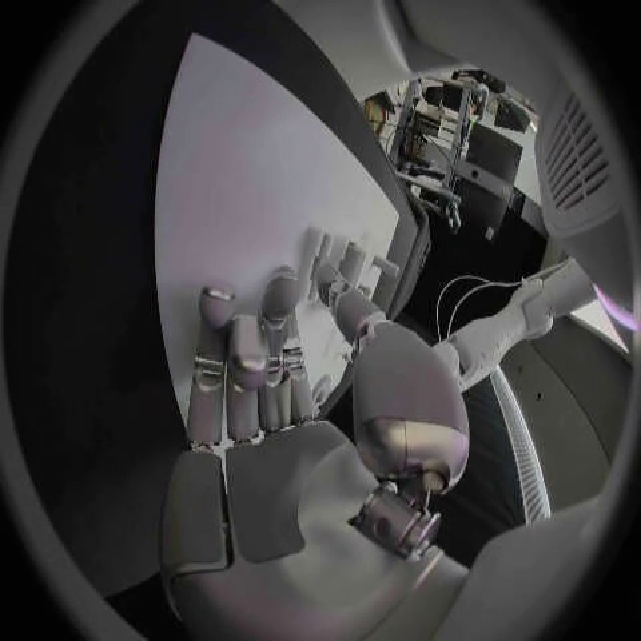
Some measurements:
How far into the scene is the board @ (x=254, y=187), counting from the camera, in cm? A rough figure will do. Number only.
9
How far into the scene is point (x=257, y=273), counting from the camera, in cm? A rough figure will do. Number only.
12
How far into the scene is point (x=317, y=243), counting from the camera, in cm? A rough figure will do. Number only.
15
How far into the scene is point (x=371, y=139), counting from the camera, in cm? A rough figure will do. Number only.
15
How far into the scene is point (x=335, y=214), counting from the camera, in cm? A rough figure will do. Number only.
15
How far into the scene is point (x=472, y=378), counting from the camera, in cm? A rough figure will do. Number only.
31
